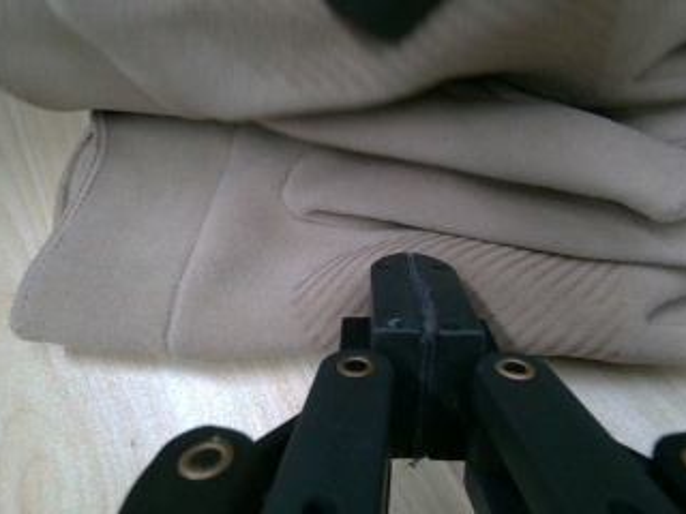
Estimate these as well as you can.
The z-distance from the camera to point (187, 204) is 12.6 cm.
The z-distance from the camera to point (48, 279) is 11.4 cm.
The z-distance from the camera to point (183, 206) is 12.6 cm.
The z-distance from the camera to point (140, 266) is 11.4 cm.
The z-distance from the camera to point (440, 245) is 10.6 cm.
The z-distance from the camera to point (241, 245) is 11.3 cm.
